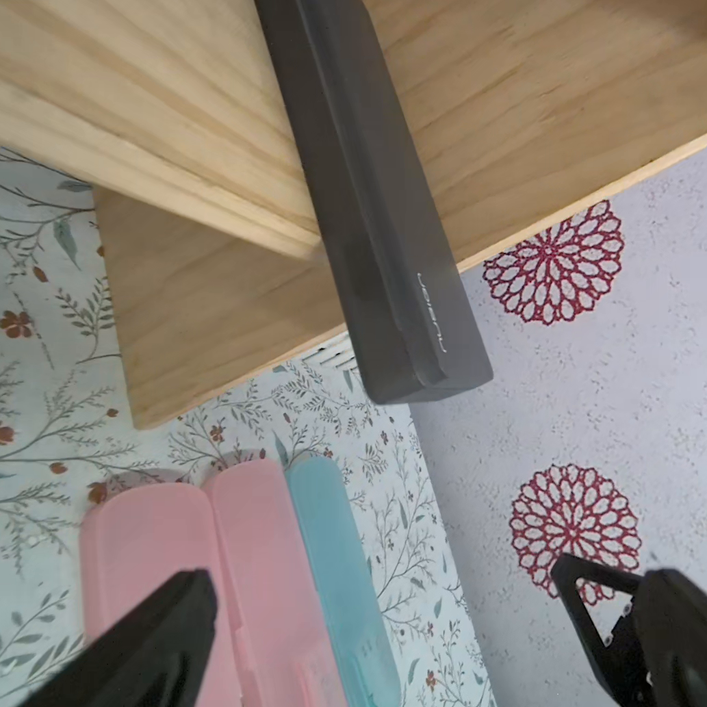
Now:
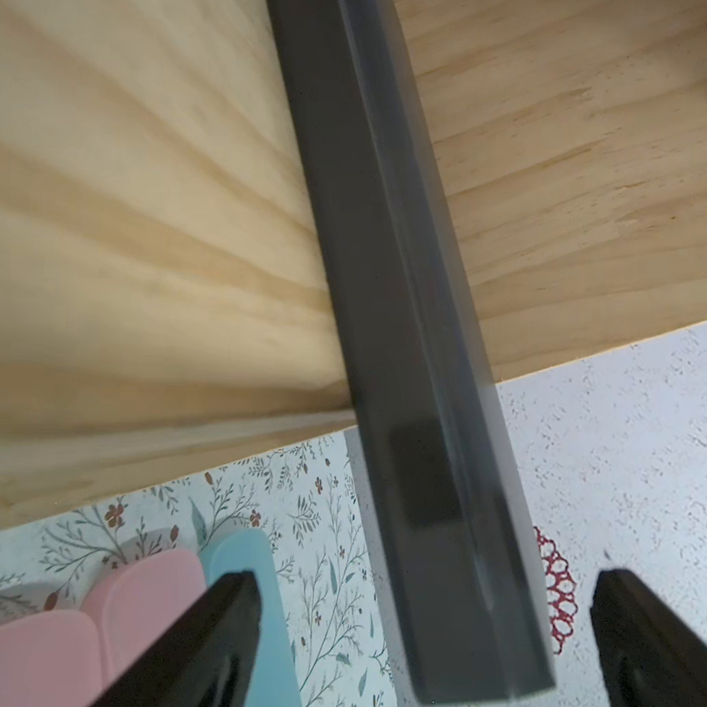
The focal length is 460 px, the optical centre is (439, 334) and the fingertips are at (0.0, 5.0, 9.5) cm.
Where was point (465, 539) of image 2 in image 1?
[387, 297]
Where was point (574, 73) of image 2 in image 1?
[500, 17]
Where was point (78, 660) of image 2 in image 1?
[199, 523]
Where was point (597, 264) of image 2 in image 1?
[525, 157]
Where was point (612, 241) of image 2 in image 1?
[538, 137]
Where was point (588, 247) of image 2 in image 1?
[520, 145]
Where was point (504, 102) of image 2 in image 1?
[450, 51]
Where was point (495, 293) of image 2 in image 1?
[453, 196]
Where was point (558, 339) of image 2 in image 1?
[502, 220]
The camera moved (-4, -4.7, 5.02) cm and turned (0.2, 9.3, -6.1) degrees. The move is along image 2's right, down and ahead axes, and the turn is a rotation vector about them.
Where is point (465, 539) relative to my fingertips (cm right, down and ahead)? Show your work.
In image 1: (387, 297)
Lens distortion: small
Corrected for the turn = (387, 297) rotated by (-0.2, -9.3, 6.1) degrees = (314, 288)
Disparity in y = 288 - 539 = -251 px
Pixels from centre = 288 - 334 = -46 px
Depth = (focal length * move down - pixels from centre * move ahead) / disparity = (460 * (-4.7) - (-46) * 5.02) / (-251) = (-2162 - (-230.92)) / (-251) = -1931.08 / (-251) = 7.7 cm
Right of the camera ≈ 0.4 cm
Down from the camera ≈ 3.2 cm
From the fingertips = (right, down, depth) - fingertips = (0.4, 3.2, 7.7) - (0.0, 5.0, 9.5) = (0.4, -1.8, -1.8) cm
Would the fingertips close on that exact spot? no
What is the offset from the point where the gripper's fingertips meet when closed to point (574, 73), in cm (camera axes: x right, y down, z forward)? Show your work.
In image 1: (500, 17)
Lens distortion: small
Corrected for the turn = (500, 17) rotated by (-0.2, -9.3, 6.1) degrees = (458, 28)
Disparity in x = 458 - 574 = -116 px
Pixels from centre = 458 - 439 = 19 px
Depth = (focal length * move right - pixels from centre * move ahead) / disparity = (460 * (-4) - 19 * 5.02) / (-116) = (-1840 - 95.38) / (-116) = -1935.38 / (-116) = 16.7 cm
Right of the camera ≈ 4.9 cm
Down from the camera ≈ -8.9 cm
From the fingertips = (right, down, depth) - fingertips = (4.9, -8.9, 16.7) - (0.0, 5.0, 9.5) = (4.9, -13.9, 7.2) cm
Would the fingertips close on that exact spot? no
